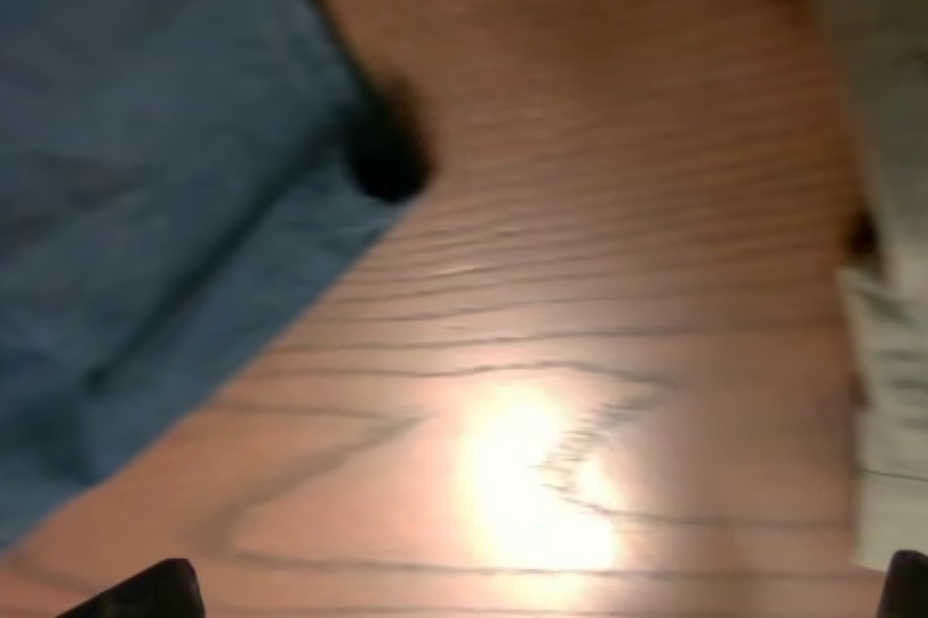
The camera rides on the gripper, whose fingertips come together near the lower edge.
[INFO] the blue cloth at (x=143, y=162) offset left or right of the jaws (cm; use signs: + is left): +12
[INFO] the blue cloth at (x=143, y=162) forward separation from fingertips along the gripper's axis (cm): 15
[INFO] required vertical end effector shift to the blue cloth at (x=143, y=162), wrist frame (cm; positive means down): -4
